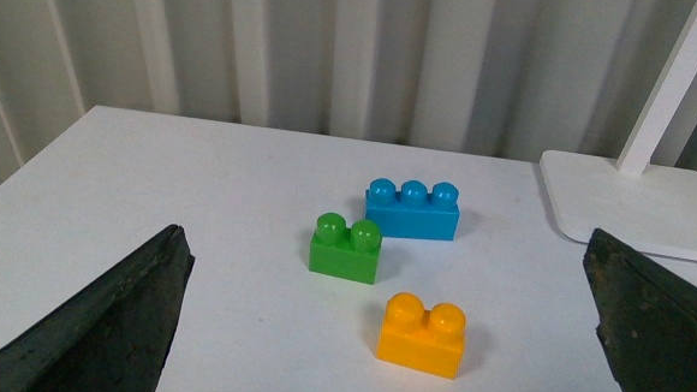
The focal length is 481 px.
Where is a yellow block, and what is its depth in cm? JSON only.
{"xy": [422, 335], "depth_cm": 36.1}
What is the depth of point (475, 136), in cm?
70.6
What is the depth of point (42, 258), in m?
0.460
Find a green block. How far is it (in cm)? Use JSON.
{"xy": [346, 248], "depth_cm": 43.6}
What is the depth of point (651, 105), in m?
0.553
